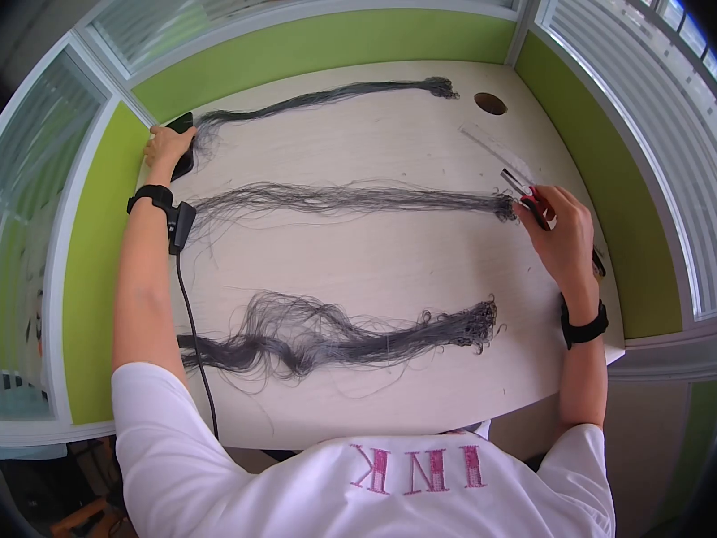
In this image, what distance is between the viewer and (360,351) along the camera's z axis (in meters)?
0.297

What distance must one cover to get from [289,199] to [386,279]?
16.4 centimetres

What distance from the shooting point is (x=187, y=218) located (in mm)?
317

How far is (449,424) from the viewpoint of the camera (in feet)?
0.889

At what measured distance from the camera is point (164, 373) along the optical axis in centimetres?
17.2

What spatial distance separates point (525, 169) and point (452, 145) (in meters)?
0.120

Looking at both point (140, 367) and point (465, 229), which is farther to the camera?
point (465, 229)

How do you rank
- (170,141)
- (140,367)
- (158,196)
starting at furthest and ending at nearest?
(170,141) → (158,196) → (140,367)

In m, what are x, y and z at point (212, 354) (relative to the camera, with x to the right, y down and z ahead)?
(-0.185, 0.111, 0.304)

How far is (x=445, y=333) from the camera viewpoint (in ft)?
0.947

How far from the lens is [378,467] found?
21.1 centimetres

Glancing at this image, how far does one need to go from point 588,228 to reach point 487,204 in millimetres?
148

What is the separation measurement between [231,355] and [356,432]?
17.6 cm

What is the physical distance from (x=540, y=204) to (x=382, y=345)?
244 mm

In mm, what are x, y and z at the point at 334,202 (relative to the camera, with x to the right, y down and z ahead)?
(-30, -85, 344)

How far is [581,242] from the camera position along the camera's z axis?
20.5cm

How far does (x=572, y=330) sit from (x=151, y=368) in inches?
16.04

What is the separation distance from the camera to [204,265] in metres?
0.335

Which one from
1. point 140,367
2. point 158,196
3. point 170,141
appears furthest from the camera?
point 170,141

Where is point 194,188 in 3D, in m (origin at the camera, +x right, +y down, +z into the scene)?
(-0.258, -0.128, 0.366)

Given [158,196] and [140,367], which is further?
[158,196]

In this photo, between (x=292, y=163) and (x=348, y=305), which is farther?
(x=292, y=163)

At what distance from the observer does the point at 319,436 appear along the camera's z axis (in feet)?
0.916
